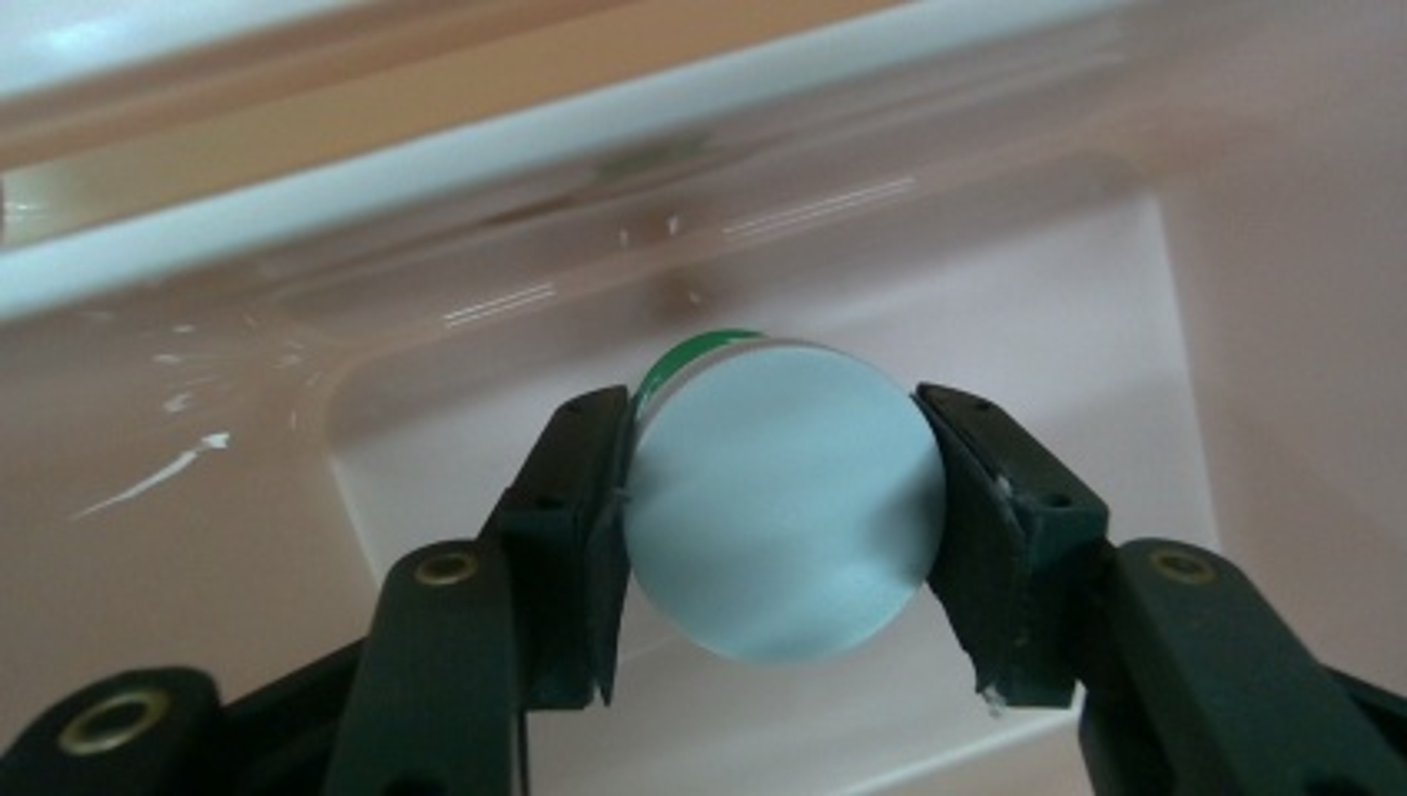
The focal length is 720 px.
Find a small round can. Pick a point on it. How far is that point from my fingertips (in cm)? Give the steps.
Where the fingertips would meet: pixel (765, 446), depth: about 11.4 cm
Small round can: pixel (781, 495), depth: about 8.9 cm
Forward = object depth - fingertip depth = 8.9 - 11.4 = -2.5 cm
Right of the fingertips: about 0.0 cm
Down from the fingertips: about 0.5 cm
Distance = sqrt(forward^2 + right^2 + down^2) = sqrt((-2.5)^2 + 0.0^2 + 0.5^2) = 2.5 cm
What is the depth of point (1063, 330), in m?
0.174
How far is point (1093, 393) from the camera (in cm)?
17.8
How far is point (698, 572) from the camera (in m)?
0.089
